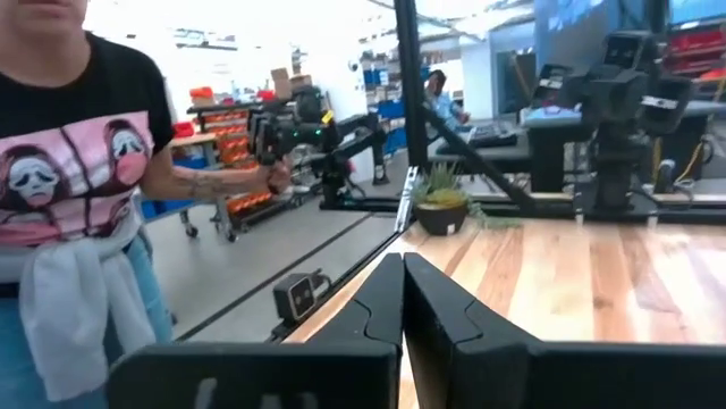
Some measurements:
Which has the larger distance to the camera, pixel (378, 326) or pixel (213, 125)?
pixel (213, 125)

How far is pixel (442, 16) from where the picture was taken in cm? Roughly is fine. Spell it out.
four hundred twenty-nine centimetres

How far is pixel (218, 143) located from pixel (378, 326) in cm? Roughly is fine. Spell it out.
four hundred forty-three centimetres

the depth at pixel (218, 143) in cm? Roughly is fine. Spell it out.
four hundred ten centimetres

Compute the depth of pixel (630, 318) in camera coordinates. [cm] Roughly is fine. Spell it out.
thirty-nine centimetres

Camera-to-pixel (545, 44) range in cm? Roughly is fine. Spell it out.
one hundred forty-nine centimetres

Judge whether pixel (487, 215) lies more than 40 centimetres away from the camera. Write 1 for yes and 0 for no.
1

What's the distance between pixel (442, 16) and pixel (487, 215) in cm? Roughly is fine. Spell it out.
four hundred twenty-three centimetres

